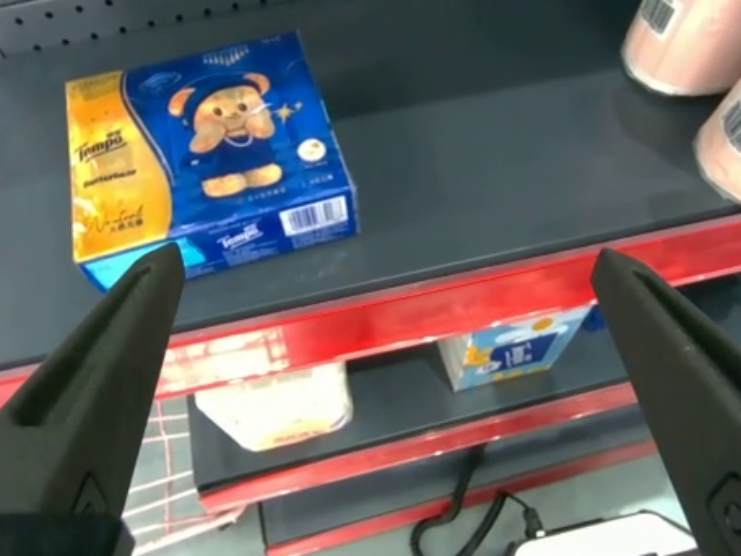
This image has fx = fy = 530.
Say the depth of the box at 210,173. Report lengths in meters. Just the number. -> 0.305
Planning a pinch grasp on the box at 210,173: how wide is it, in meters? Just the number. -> 0.153
